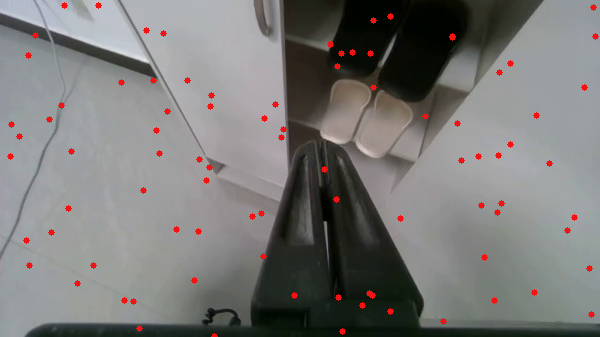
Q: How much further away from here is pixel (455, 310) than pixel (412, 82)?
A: 34.2 centimeters
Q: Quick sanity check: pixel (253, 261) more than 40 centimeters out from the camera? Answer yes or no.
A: yes
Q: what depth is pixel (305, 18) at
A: 52.8 centimeters
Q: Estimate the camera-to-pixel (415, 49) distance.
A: 43.3 centimeters
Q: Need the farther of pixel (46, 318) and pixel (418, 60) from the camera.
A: pixel (46, 318)
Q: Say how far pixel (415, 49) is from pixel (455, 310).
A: 67.9 centimeters
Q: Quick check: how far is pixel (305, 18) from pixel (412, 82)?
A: 22.3 centimeters
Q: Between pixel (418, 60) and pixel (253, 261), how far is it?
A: 68.8 centimeters
